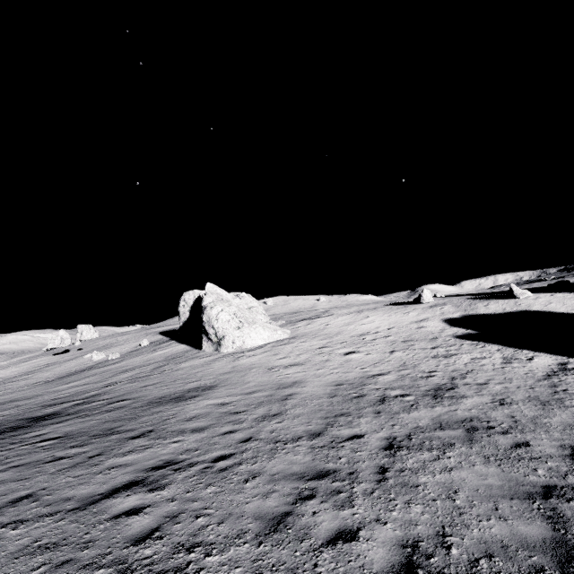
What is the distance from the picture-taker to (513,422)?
8.80m

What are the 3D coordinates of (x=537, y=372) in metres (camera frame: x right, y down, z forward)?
(12.43, 4.25, 14.23)

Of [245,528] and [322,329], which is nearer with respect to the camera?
[245,528]

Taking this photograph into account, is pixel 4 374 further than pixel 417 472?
Yes

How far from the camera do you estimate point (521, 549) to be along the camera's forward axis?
13.2ft

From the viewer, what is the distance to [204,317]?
29.2 meters

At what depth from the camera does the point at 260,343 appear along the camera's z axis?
28203 millimetres

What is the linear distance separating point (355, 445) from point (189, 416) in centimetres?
694

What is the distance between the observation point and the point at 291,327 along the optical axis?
1324 inches

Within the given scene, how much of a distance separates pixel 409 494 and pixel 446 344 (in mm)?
18295

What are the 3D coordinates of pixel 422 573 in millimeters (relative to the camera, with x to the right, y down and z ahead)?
(1778, 3750, 3756)

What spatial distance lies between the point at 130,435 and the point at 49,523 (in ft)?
15.7

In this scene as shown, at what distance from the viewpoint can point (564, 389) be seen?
11625mm

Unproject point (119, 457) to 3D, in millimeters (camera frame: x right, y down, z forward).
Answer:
(-4840, 4944, 8305)

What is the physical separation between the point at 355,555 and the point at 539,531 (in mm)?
2859

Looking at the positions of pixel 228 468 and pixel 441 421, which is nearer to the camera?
pixel 228 468

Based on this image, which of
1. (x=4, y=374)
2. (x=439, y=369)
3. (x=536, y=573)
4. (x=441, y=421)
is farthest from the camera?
(x=4, y=374)

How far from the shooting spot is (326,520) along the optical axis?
16.2ft

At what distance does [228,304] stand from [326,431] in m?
23.1

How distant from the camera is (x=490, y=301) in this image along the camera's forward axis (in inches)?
1227

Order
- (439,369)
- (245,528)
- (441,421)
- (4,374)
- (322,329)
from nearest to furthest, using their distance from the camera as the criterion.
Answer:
(245,528) → (441,421) → (439,369) → (322,329) → (4,374)

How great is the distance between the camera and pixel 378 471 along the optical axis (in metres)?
6.46

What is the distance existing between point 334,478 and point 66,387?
29156 mm
